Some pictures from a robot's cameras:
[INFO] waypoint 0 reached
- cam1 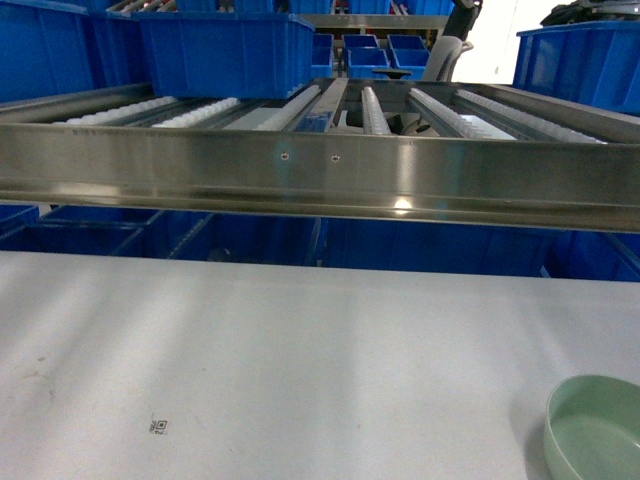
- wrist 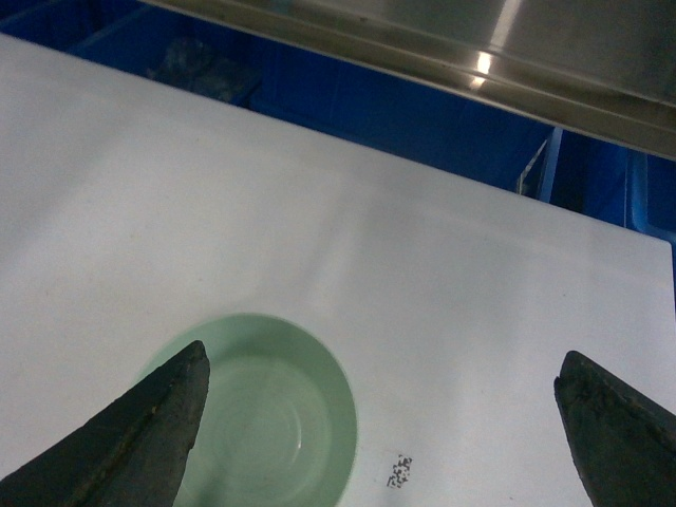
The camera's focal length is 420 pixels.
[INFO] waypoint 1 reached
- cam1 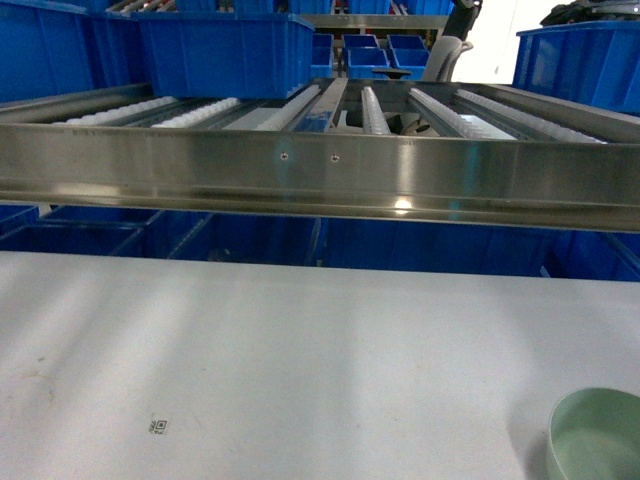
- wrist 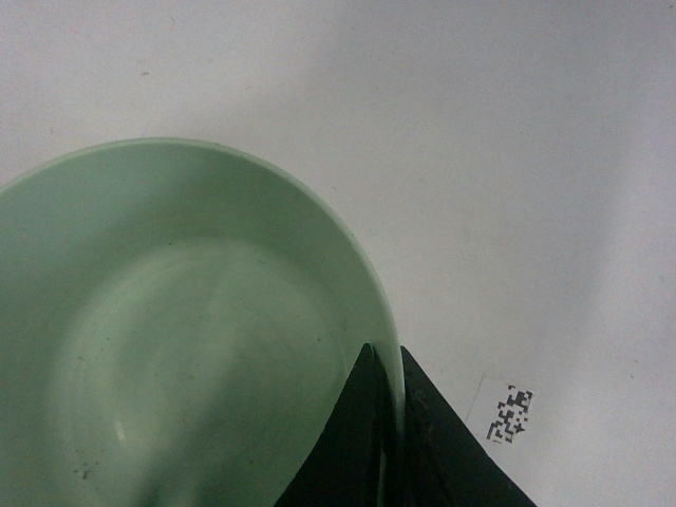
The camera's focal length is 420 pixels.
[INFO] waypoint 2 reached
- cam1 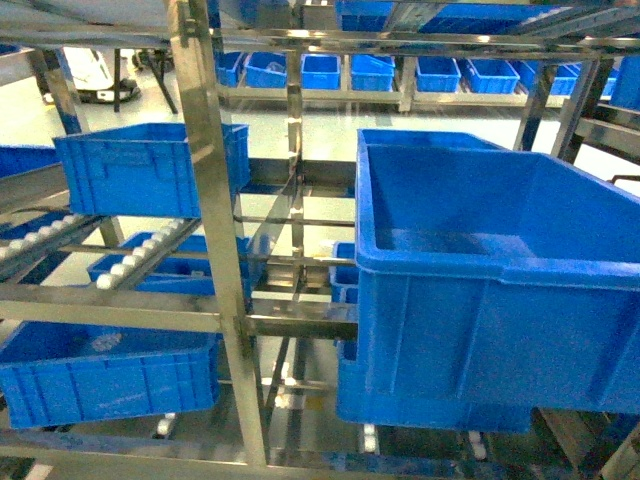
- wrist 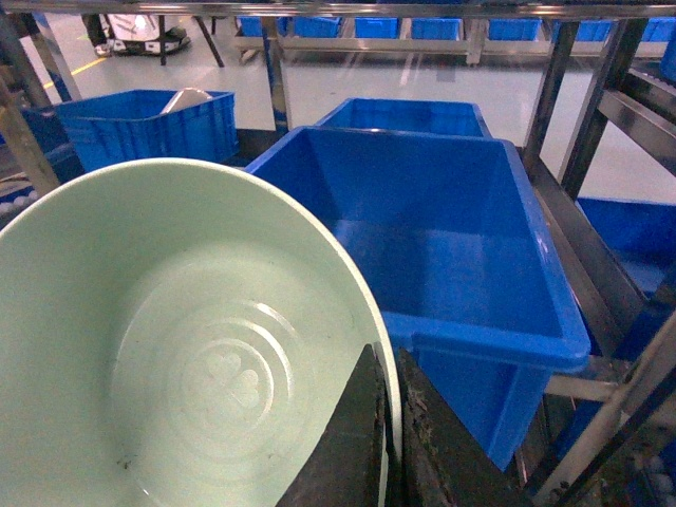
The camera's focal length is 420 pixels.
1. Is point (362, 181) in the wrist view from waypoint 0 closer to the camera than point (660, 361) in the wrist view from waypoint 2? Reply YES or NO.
YES.
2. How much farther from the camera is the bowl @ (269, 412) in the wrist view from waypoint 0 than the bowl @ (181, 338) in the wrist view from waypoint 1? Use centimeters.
13.6cm.
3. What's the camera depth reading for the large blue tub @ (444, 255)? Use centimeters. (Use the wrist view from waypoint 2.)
Roughly 69.9cm.
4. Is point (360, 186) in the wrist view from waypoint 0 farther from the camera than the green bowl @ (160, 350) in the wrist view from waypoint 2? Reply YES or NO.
YES.
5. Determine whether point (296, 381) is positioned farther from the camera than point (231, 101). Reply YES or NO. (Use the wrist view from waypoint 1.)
NO.
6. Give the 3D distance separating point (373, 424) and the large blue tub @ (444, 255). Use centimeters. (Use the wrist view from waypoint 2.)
Roughly 64.7cm.
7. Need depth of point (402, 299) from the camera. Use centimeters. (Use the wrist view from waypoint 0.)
Roughly 30.8cm.
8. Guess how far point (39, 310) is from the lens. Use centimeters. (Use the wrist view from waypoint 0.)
Roughly 27.7cm.
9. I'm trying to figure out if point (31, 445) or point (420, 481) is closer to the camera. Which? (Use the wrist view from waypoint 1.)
Point (420, 481).
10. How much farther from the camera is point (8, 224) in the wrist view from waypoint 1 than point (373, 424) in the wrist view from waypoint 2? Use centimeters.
2.6cm.
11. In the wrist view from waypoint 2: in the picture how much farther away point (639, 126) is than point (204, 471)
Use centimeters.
Roughly 65.5cm.
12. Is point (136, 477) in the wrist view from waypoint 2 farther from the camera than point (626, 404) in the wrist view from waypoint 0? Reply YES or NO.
YES.
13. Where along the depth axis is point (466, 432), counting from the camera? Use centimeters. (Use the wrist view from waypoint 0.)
Roughly 26.5cm.
